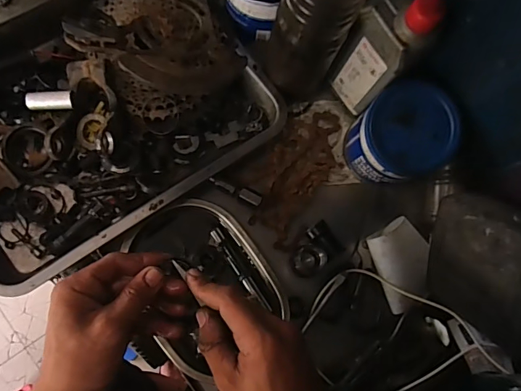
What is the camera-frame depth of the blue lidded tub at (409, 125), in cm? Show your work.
Edges: (345, 135), (461, 135)
Physical size across the line of sight ~ 13.9 cm
Size in the image = 461 - 345 = 116 px
Focal length ~ 420 px
Depth = focal length * physical size / size in the image = 420 * 13.9 / 116 = 50.3 cm
